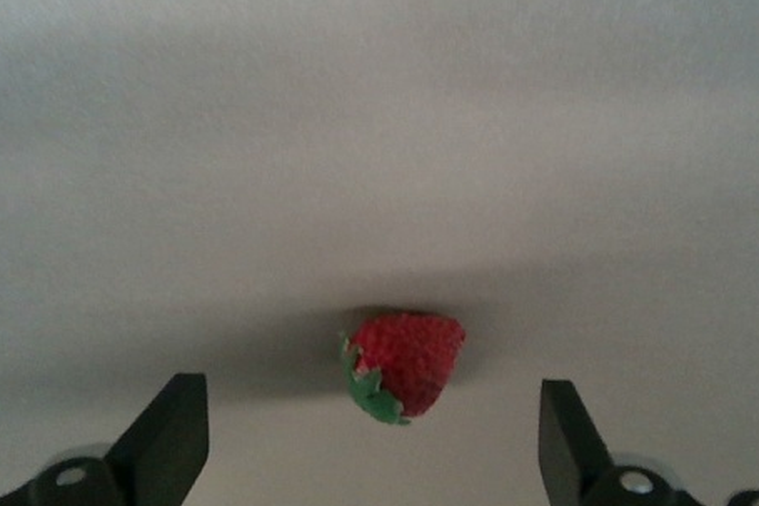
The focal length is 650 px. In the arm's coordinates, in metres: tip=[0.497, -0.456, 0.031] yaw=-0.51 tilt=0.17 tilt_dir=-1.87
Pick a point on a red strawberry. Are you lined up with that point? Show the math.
Red strawberry: pixel (399, 361)
Where the gripper would land: (374, 399)
Error right in the image ~ 0.008 m
Error up in the image ~ 0.009 m
Image right, in the arm's axes = (cos(yaw), sin(yaw)) = (cos(-0.51), sin(-0.51)) = (0.873, -0.488)
Image up, in the arm's axes = (-sin(yaw), cos(yaw)) = (0.488, 0.873)
Move = error right * image right + error up * image up = 0.008 * (0.873, -0.488) + 0.009 * (0.488, 0.873) = (0.011, 0.004) m
Goal = tip + move = (0.497, -0.456) + (0.011, 0.004) = (0.508, -0.452) m
Length of the move = sqrt(0.011**2 + 0.004**2) = 0.012 m
Lined up (within 0.02 m)? 0.012 < 0.02, so yes
